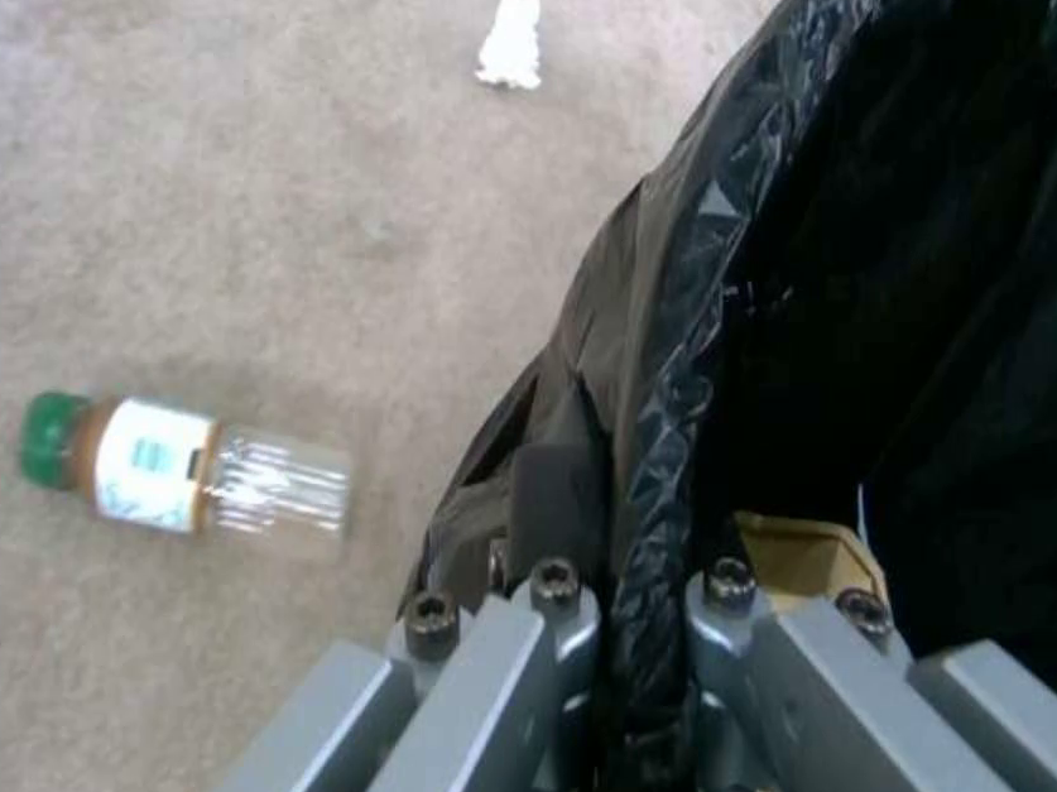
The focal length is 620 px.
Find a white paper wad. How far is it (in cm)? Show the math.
Location: (512, 41)
Edge pixels: (484, 39), (538, 39)
Size in the image = 538 − 484 = 54 px
Actual size ≈ 4.9 cm
Depth = focal length × actual size / size in the image = 620 × 4.9 / 54 = 56.3 cm
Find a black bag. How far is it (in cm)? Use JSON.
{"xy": [902, 231], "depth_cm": 17.3}
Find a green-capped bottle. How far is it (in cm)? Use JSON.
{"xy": [182, 464], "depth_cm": 32.5}
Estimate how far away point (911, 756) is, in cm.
6.4
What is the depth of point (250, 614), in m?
0.36
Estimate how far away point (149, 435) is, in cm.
32.3
